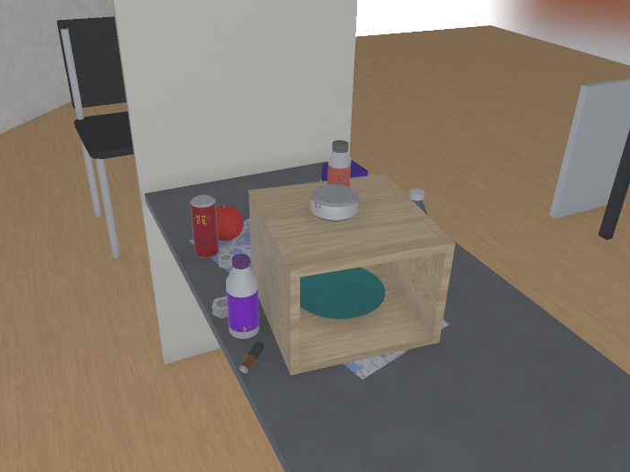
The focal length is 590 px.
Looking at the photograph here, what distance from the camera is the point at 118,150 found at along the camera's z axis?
2200mm

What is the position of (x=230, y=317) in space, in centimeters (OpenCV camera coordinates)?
(-15.1, 14.7, 107.5)

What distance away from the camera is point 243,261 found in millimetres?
1025

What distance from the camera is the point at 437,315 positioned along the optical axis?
105.2cm

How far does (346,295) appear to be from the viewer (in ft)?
3.859

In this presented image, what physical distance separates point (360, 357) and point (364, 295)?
166mm

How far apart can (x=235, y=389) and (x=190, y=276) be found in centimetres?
66.2

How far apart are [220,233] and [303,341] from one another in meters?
0.391

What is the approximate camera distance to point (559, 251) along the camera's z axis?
2519 mm

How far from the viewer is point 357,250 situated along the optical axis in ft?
3.136

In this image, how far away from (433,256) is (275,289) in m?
0.280

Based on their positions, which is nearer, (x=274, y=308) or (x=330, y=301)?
(x=274, y=308)

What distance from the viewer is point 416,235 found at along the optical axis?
1.000m

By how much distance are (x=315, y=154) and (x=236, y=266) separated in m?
0.806

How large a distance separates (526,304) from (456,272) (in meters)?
0.163

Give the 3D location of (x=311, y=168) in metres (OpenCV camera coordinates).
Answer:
(-0.011, -0.198, 1.746)

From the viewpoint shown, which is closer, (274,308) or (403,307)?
(274,308)

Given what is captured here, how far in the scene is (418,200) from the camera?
1.187 m

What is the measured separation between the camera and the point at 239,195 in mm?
1584

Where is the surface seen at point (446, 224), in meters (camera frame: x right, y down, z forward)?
(0.602, -0.051, 2.703)
